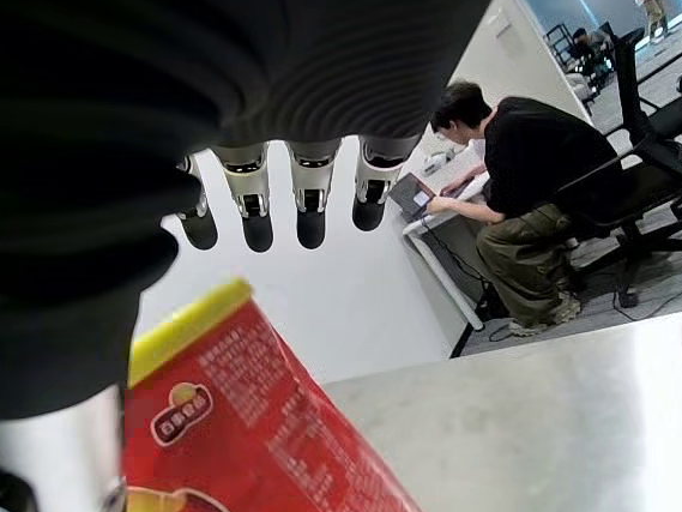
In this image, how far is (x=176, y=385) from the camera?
110mm

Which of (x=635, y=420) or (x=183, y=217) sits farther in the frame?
(x=635, y=420)

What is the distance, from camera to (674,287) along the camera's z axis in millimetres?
1362

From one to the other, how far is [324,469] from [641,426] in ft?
0.801

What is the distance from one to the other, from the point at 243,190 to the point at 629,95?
149.1cm

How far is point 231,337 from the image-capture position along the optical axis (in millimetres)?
126

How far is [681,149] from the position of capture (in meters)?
1.279

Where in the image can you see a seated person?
(530, 181)

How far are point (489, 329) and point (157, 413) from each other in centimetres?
175.6

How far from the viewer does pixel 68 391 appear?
0.052 m

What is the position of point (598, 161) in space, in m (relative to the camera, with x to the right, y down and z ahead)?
(0.814, -0.297, 1.309)

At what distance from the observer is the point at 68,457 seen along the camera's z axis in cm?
5.5

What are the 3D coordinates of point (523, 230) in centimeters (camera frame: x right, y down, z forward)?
(63.5, -8.4, 140.7)

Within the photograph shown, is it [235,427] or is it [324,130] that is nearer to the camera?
[324,130]

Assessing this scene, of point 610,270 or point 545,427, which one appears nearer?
point 545,427

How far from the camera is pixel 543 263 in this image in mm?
1454

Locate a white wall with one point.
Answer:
(338,302)

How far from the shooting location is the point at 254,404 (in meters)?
0.121

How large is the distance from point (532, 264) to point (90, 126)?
1.576m
